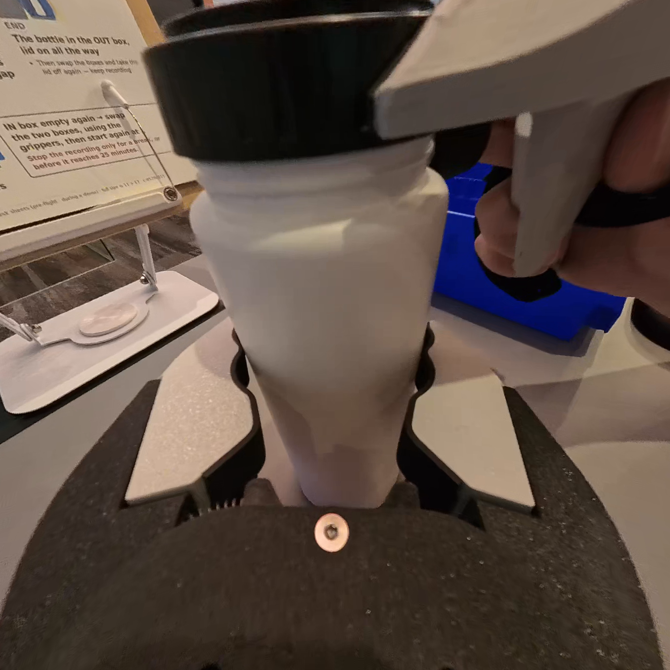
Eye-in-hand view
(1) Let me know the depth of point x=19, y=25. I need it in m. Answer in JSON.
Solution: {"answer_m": 0.203}
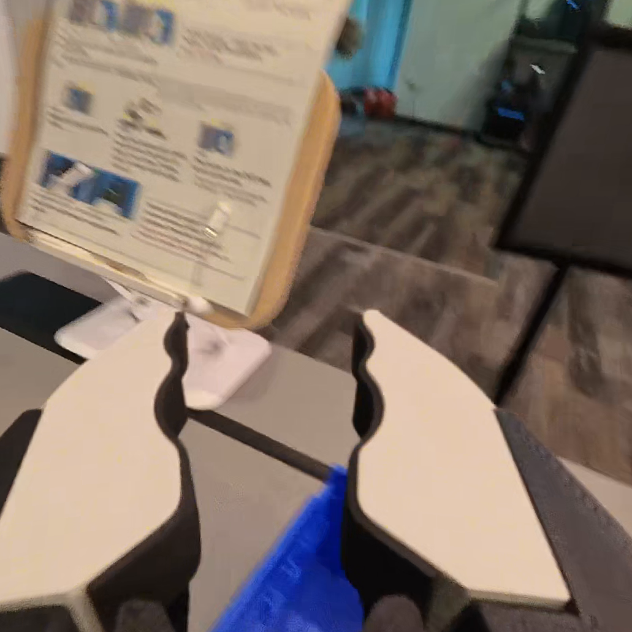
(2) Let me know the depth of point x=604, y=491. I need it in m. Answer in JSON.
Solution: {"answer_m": 0.533}
